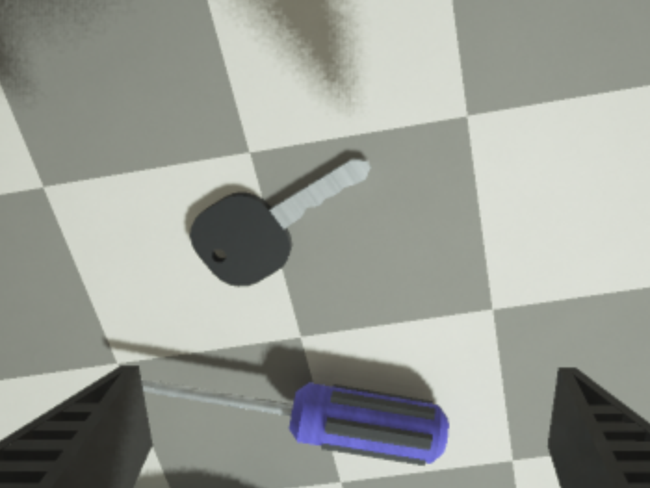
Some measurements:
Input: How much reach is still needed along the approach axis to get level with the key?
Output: 6.1 centimetres from the fingertips.
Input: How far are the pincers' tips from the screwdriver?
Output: It measures 6.5 centimetres.
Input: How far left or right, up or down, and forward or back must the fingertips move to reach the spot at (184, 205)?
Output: 4.7 centimetres to the left, 1.5 centimetres up and 6.5 centimetres forward, relative to the hand.
